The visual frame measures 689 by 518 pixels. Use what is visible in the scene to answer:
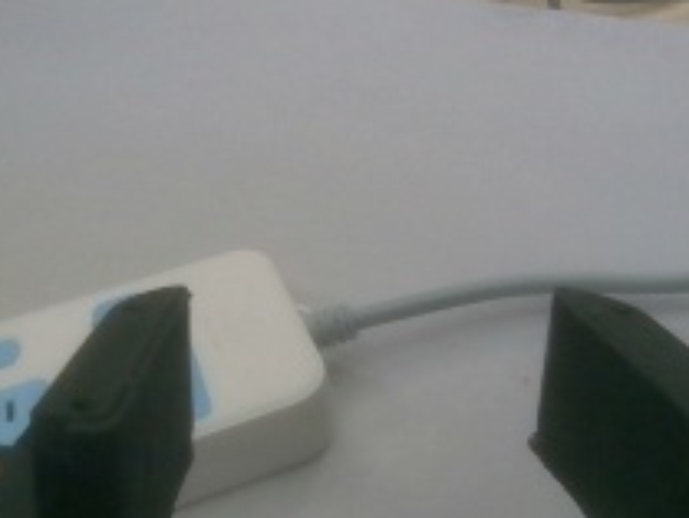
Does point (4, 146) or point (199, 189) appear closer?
point (199, 189)

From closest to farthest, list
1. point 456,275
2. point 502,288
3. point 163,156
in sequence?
point 502,288
point 456,275
point 163,156

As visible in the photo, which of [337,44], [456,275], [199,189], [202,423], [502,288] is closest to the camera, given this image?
[202,423]

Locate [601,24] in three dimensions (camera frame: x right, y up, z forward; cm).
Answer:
(14.5, 13.2, 41.9)

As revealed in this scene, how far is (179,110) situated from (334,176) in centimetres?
10.7

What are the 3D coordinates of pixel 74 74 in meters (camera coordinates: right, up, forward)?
(-0.160, 0.109, 0.419)

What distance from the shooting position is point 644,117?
13.45 inches

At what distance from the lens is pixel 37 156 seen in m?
0.352

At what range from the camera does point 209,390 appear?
0.192 meters

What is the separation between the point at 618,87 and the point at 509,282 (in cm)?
17.0

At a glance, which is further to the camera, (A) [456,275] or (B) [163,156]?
(B) [163,156]

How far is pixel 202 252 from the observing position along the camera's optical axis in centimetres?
28.5

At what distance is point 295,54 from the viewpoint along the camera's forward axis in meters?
0.416

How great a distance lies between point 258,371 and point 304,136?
0.574ft

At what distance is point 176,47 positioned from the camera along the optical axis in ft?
1.427

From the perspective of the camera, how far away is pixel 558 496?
19.6 centimetres

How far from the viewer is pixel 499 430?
21.2 centimetres

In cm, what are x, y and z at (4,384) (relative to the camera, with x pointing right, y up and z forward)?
(-9.7, -3.6, 19.9)

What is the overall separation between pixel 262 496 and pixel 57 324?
0.270 ft

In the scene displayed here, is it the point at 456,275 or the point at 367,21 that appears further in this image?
the point at 367,21

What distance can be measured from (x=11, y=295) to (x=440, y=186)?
180 mm

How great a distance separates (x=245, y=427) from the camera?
0.611 feet

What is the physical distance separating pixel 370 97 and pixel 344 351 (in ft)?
0.574
